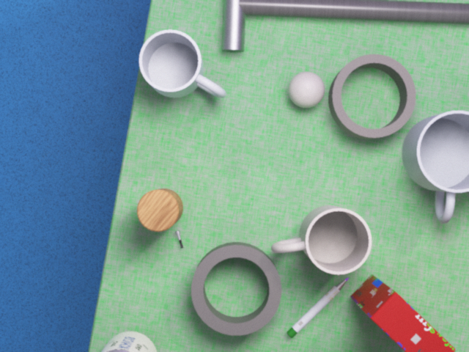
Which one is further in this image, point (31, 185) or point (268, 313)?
point (31, 185)

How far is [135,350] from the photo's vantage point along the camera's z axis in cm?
100.5

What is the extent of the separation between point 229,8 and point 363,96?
19.2 cm

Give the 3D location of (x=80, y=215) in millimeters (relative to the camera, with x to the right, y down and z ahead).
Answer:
(-307, 78, 1824)

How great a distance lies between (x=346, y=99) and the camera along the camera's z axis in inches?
43.39

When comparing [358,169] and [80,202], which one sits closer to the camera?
[358,169]

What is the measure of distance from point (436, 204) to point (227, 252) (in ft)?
0.83

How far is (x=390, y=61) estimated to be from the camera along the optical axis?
105.4 cm

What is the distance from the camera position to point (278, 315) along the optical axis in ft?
3.62

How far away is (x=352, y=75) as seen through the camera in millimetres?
1102

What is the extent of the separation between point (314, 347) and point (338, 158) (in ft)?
0.75

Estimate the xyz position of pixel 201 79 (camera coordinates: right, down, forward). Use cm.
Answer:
(-3.7, -10.8, 103.0)

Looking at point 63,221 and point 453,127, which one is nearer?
point 453,127

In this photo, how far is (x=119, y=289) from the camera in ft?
3.62

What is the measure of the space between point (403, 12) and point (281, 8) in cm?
14.4

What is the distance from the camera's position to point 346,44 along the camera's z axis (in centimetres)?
110.2

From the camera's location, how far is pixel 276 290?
3.460ft

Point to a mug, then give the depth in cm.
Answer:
(440, 158), 109.8 cm
